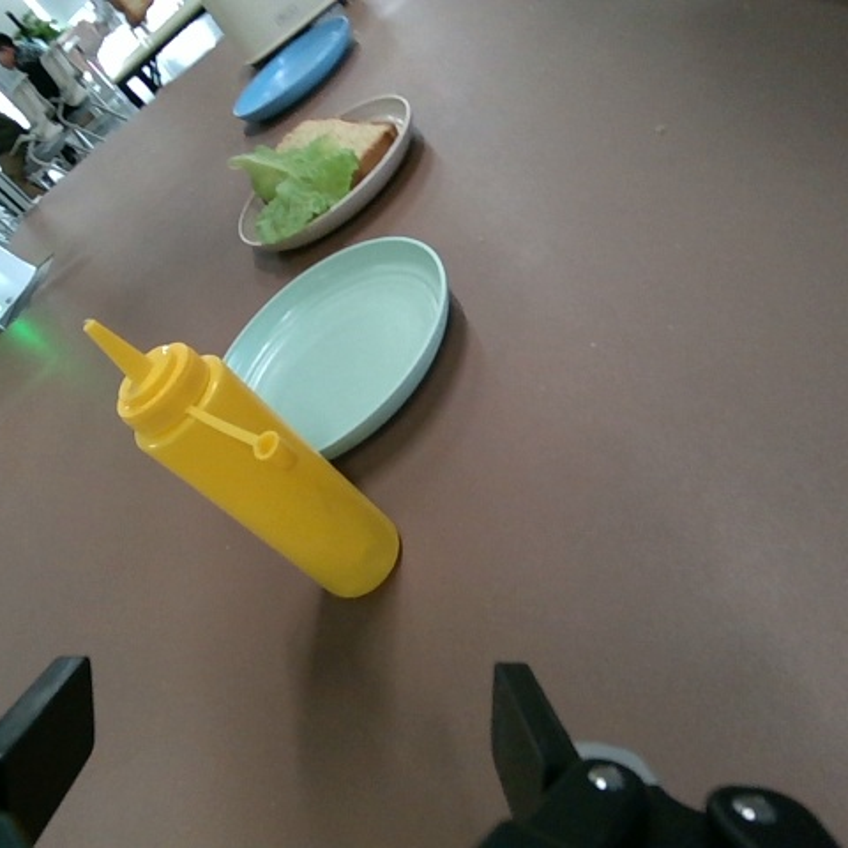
Based on this photo, what's the distance between the green lettuce leaf near [301, 181] and the mint green plate near [336, 352]?
A. 13 cm B. 22 cm
B.
What's the minimum gripper opening that fits around the yellow squeeze bottle?
A. 13 cm B. 23 cm C. 4 cm D. 8 cm
C.
How far away from the viewer does the green lettuce leaf near [301, 181] sit?
A. 61 cm B. 125 cm
A.
